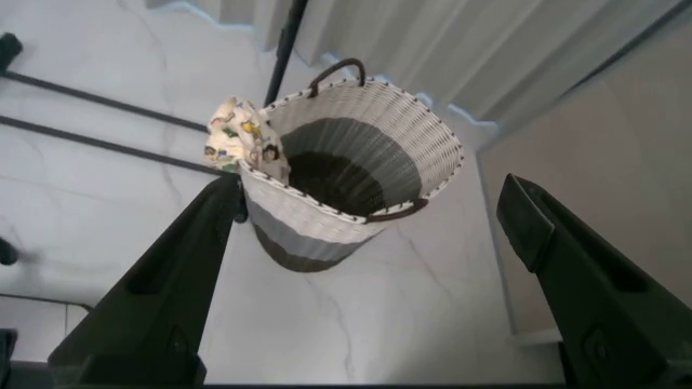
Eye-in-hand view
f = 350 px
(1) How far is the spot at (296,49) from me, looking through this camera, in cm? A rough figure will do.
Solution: 138cm.
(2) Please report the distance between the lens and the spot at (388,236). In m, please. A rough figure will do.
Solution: 1.19m.
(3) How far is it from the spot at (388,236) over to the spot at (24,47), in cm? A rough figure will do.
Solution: 123cm.
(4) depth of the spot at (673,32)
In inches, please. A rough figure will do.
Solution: 39in.
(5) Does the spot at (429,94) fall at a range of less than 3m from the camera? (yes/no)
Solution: Yes.
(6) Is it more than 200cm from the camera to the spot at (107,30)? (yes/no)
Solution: No.
